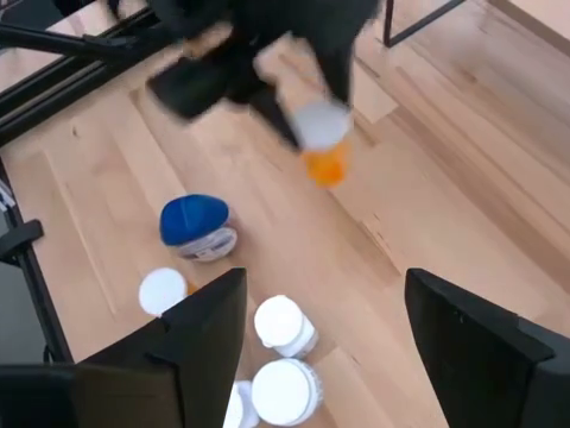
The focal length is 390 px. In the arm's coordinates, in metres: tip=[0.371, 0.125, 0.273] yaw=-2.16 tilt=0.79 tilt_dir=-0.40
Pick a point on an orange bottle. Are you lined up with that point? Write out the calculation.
Orange bottle: pixel (324, 145)
Going straight down, the gripper lands at: (362, 357)
Error right in the picture ≈ -0.014 m
Error up in the picture ≈ 0.136 m
Picture right, in the arm's axes = (cos(yaw), sin(yaw)) = (cos(-2.16), sin(-2.16)) = (-0.556, -0.831)
Picture up, in the arm's axes = (-sin(yaw), cos(yaw)) = (0.831, -0.556)
Move = error right × picture right + error up × picture up = -0.014 × (-0.556, -0.831) + 0.136 × (0.831, -0.556) = (0.121, -0.064) m
Goal = tip + move = (0.371, 0.125) + (0.121, -0.064) = (0.492, 0.061) m
Length of the move = √(0.121² + (-0.064)²) = 0.137 m
Lined up (within 0.02 m)? 0.137 ≥ 0.02, so no
